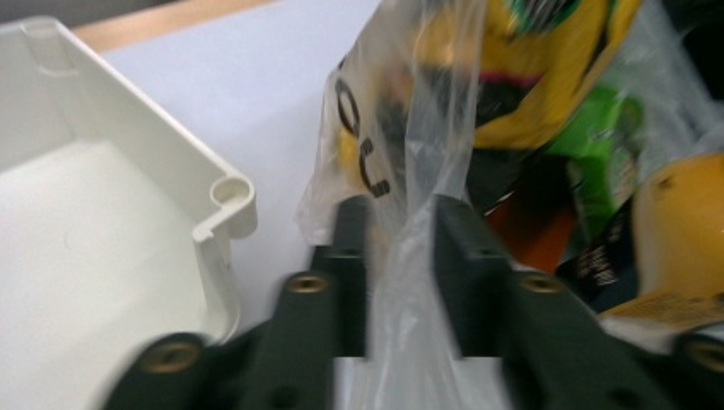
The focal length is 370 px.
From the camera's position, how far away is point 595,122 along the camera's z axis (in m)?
0.19

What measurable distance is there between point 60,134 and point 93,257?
0.335 feet

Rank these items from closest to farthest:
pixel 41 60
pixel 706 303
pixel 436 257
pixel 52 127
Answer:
pixel 436 257 → pixel 706 303 → pixel 41 60 → pixel 52 127

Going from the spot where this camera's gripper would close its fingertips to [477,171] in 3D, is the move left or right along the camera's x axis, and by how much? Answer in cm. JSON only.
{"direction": "right", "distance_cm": 2.4}

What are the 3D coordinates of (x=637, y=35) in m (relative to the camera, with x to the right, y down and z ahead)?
(0.158, -0.097, 0.210)

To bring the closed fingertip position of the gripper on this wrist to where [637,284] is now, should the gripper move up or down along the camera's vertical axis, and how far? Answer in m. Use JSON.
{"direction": "down", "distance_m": 0.025}

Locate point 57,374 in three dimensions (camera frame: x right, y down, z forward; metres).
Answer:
(-0.145, 0.082, 0.175)

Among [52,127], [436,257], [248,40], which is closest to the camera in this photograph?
[436,257]

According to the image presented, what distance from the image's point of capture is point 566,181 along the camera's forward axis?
0.724ft

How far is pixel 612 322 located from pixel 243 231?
0.527ft

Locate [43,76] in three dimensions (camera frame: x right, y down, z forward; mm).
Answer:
(-197, -79, 227)

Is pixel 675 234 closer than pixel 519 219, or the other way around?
pixel 675 234

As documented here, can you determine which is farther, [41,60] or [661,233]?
[41,60]

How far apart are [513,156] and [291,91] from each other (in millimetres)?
258

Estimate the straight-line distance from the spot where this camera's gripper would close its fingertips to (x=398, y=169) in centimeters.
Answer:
2.5

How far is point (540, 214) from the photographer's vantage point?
0.20 metres

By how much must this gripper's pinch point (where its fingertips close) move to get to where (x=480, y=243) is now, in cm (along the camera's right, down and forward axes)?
(1.5, 0.2, -3.1)

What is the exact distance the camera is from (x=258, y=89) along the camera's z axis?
329 mm

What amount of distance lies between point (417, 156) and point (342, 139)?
0.05m

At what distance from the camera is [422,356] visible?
0.640 feet

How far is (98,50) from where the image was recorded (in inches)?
14.18

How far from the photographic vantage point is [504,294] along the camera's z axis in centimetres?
7.2

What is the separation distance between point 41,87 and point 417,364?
0.28 meters

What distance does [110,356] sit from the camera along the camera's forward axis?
0.601ft

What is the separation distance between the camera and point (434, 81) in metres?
0.12

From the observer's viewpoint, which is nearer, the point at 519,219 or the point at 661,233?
the point at 661,233

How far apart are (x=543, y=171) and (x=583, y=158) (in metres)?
0.04
